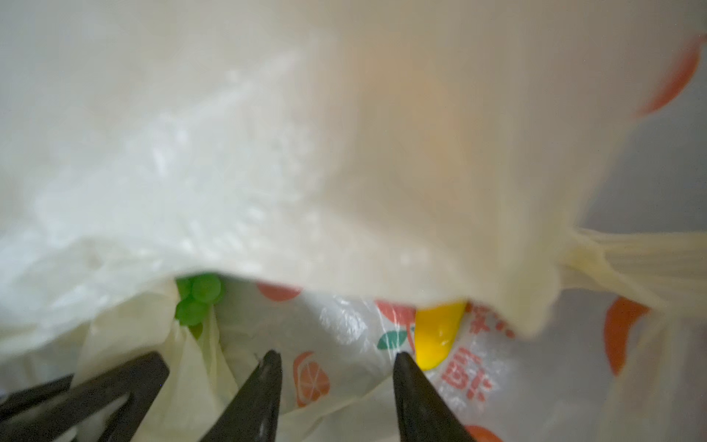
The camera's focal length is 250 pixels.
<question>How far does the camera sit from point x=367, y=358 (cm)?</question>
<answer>approx. 16.7 centimeters</answer>
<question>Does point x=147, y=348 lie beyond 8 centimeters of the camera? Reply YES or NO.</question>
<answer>YES</answer>
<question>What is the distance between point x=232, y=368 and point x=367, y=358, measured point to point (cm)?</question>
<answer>approx. 10.8 centimeters</answer>
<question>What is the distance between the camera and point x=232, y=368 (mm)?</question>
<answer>approx. 194 millimeters</answer>
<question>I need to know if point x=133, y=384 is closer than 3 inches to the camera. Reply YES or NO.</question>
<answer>NO</answer>
